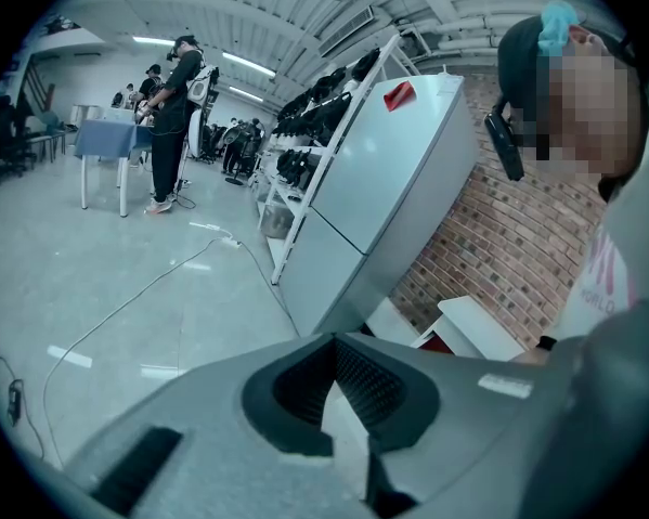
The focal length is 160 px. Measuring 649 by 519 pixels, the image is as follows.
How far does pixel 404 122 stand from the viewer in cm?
49.9

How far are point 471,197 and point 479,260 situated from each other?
38.5 cm

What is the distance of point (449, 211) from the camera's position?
85.8 centimetres

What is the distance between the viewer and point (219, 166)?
365.6cm

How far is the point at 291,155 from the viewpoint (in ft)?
4.26

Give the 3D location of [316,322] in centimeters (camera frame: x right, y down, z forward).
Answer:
(-4.0, 32.9, 82.6)

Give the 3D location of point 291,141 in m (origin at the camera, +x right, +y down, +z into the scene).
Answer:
(-0.353, -1.256, 1.487)

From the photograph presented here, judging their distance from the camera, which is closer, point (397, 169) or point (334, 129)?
point (397, 169)

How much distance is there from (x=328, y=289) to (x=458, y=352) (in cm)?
56.8

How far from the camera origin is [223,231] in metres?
1.50

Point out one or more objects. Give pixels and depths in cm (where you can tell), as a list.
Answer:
- table (103, 143)
- white fridge (379, 185): 59.2 cm
- cable (141, 292)

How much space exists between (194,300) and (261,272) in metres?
0.57

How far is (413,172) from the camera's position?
19.05 inches

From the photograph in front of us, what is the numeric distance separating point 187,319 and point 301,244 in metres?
0.78

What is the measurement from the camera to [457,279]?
792 millimetres

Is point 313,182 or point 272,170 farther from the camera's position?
point 272,170

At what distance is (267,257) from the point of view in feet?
4.93

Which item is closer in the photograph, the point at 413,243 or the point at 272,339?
the point at 413,243
